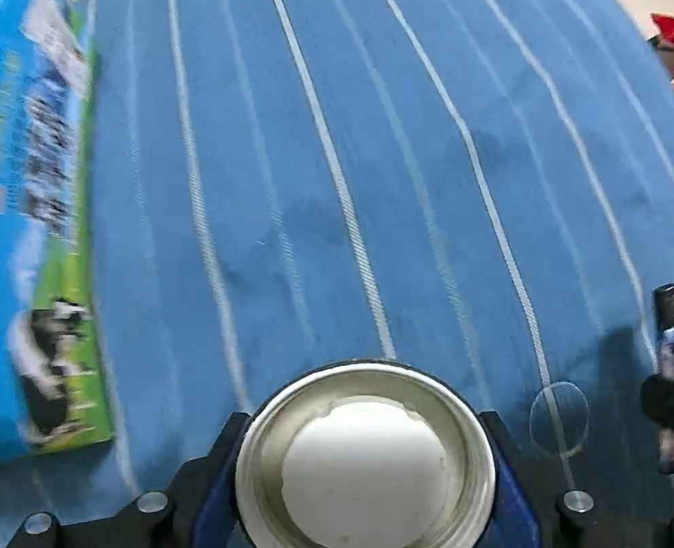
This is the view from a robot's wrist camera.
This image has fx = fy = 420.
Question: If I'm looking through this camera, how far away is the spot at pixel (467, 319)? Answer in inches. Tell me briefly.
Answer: 7.0 inches or so.

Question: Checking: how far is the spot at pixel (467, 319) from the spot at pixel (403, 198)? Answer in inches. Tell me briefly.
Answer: Approximately 2.5 inches.

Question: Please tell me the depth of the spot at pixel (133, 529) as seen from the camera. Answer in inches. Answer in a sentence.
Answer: It's about 2.4 inches away.

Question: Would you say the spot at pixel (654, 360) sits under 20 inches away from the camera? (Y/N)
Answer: Y

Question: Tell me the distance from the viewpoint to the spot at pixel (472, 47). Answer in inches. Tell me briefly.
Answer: Maybe 8.4 inches.

